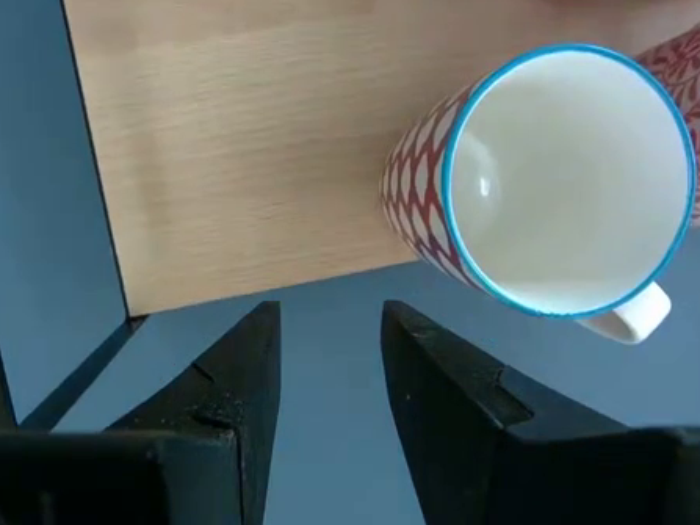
<question>Looking at the gripper, is the white blue-rimmed mug at pixel 581,198 off to its left or its right?</question>
<answer>right</answer>
<question>What is the forward (approach-axis) distance from the jaw tips to the white blue-rimmed mug at pixel 581,198?</question>
<answer>approximately 7.3 centimeters</answer>
